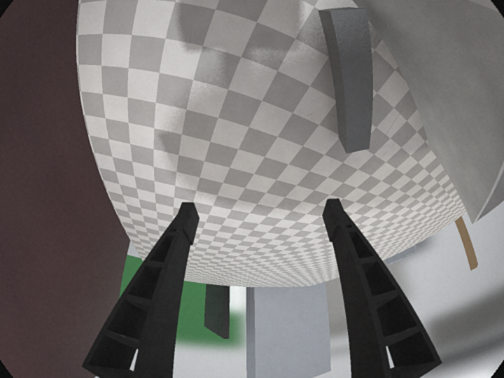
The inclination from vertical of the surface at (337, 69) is 0 deg.
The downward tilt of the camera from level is 37 deg.
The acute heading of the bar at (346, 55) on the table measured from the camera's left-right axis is 69 deg.
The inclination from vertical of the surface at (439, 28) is 0 deg.
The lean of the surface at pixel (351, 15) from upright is 90 deg.
